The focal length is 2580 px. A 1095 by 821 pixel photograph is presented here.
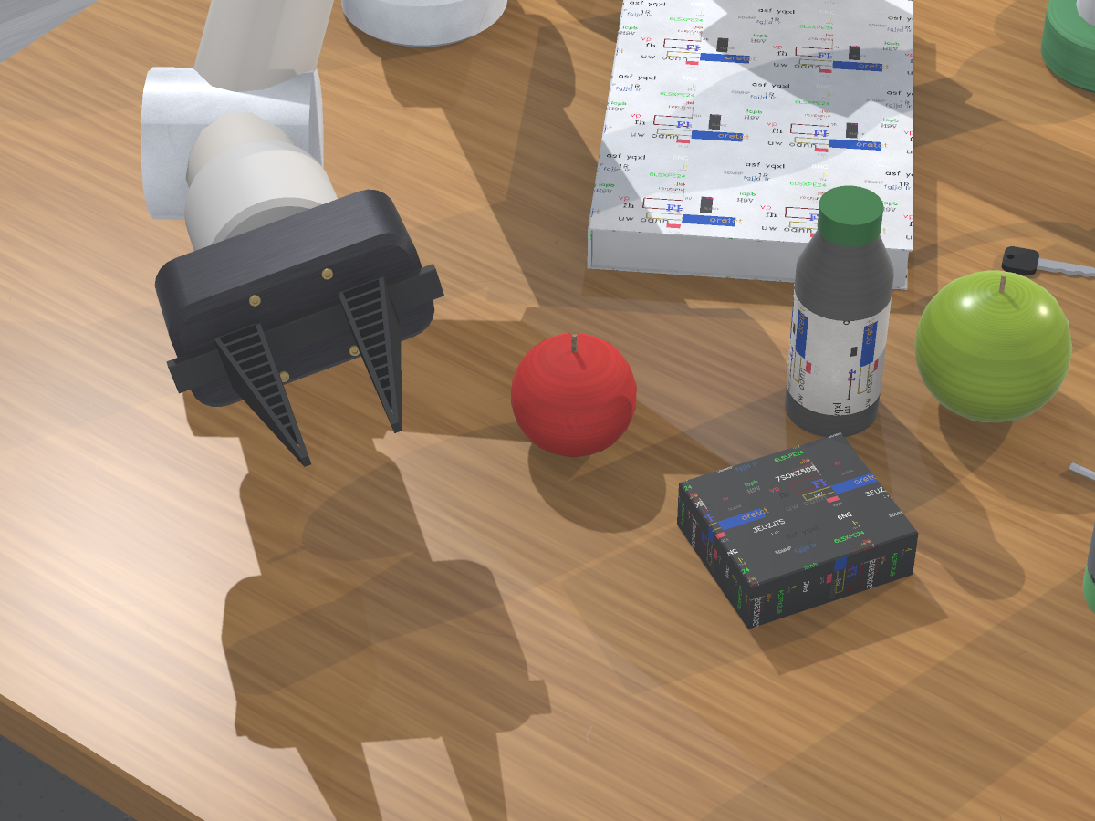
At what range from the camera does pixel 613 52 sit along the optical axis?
152.0 cm

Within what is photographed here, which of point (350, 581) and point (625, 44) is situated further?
point (625, 44)

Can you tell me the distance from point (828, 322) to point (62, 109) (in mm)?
500

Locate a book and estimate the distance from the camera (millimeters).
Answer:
(750, 132), 1415 millimeters

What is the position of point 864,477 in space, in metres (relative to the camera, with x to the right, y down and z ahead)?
(0.149, 0.031, 1.209)

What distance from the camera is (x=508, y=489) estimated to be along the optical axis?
124.5 centimetres

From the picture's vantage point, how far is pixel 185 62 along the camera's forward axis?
4.962 ft

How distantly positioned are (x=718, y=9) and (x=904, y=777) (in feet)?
1.829

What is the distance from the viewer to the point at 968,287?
1.251 meters

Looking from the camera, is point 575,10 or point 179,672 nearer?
point 179,672

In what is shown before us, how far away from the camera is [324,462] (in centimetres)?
125.9

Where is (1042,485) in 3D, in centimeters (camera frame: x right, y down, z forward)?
(23.9, 3.6, 124.7)

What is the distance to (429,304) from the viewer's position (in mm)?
1165

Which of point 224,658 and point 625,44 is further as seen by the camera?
point 625,44

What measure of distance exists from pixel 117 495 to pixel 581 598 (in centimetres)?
23.3

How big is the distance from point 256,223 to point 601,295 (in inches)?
9.48

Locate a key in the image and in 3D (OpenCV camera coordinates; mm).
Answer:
(1033, 262), at (258, -79, 1369)

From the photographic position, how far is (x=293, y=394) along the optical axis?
1296mm

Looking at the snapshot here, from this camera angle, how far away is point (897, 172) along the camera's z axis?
138.8cm
